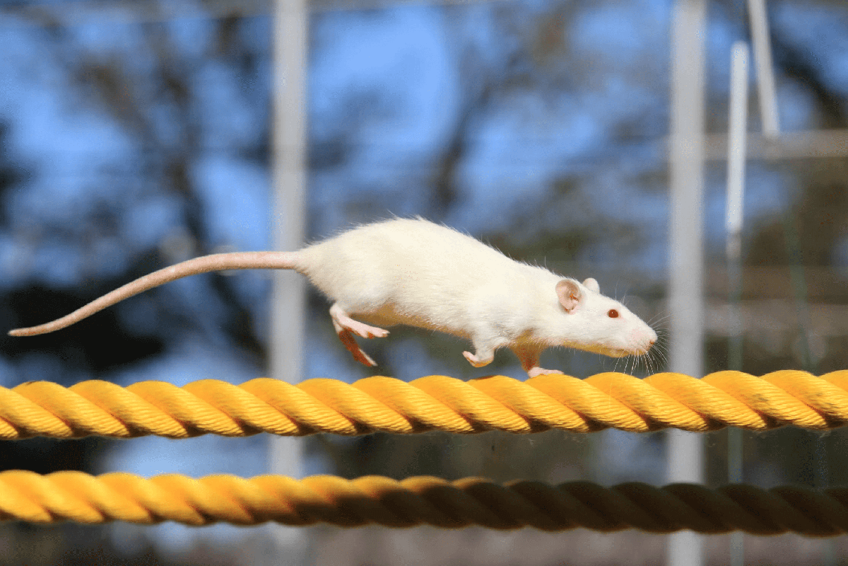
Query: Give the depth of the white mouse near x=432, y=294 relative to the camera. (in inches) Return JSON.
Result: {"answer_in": 21.4}
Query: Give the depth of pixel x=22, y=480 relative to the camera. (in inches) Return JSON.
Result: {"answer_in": 25.7}
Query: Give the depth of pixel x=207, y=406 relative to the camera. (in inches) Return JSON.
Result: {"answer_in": 22.8}
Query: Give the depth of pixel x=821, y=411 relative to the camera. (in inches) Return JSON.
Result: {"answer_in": 22.3}
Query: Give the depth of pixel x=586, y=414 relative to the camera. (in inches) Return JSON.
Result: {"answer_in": 21.9}
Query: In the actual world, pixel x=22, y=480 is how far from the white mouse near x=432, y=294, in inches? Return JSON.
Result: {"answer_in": 12.0}
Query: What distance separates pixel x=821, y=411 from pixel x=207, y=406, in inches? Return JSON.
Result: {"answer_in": 13.4}
